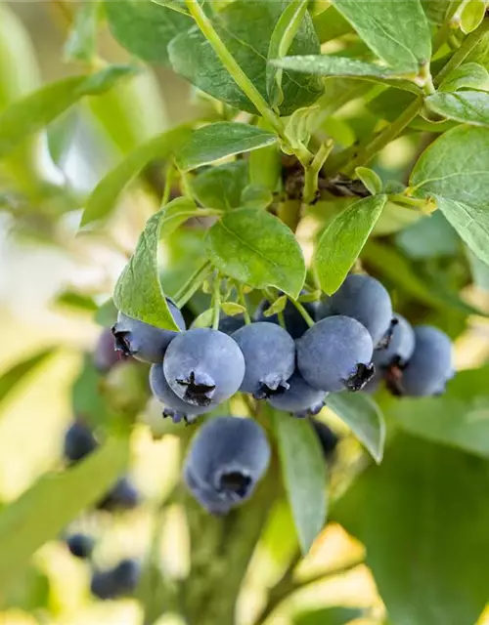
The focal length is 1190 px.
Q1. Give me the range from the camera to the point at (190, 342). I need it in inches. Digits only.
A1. 7.4

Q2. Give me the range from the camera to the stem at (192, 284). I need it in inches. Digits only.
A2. 8.1

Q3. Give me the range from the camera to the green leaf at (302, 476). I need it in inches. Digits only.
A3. 9.8

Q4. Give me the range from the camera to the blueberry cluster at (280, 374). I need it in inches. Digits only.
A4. 7.6

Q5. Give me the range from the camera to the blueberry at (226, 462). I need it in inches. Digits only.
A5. 9.2

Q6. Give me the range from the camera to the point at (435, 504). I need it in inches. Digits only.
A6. 11.8

